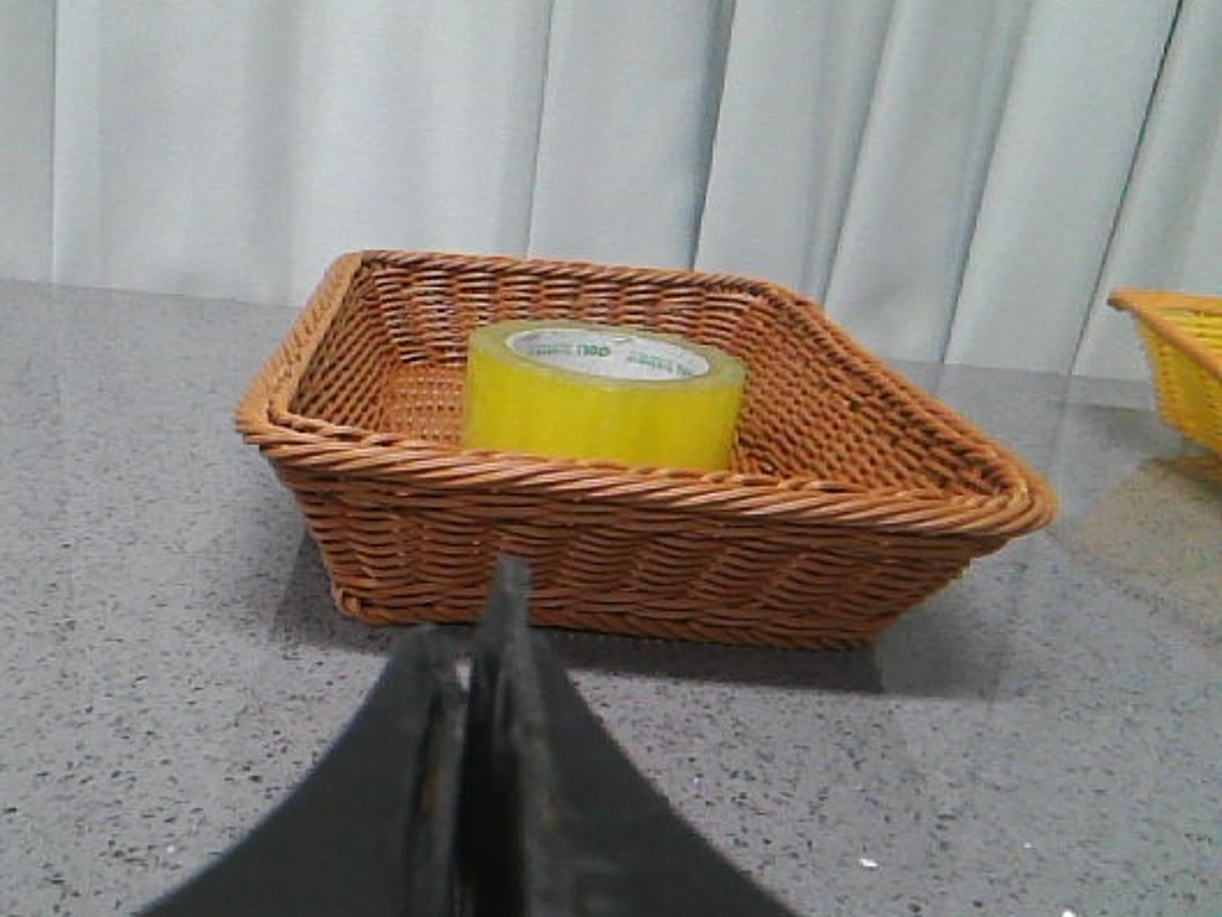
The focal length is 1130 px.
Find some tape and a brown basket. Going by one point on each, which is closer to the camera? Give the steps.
Tape: at (556, 387), depth ~ 40.9 cm
Brown basket: at (859, 499), depth ~ 31.0 cm
Compare the depths: 31.0 < 40.9
Answer: brown basket
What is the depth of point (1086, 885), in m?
0.27
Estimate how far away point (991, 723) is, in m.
0.33
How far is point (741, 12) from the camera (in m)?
0.72
